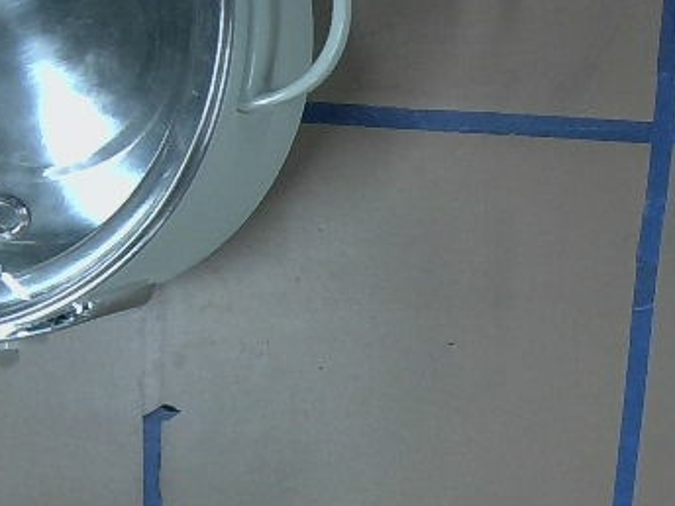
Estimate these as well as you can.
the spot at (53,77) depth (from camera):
16.7 inches.
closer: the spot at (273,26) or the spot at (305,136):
The spot at (273,26).
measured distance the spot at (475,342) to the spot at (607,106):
5.1 inches.
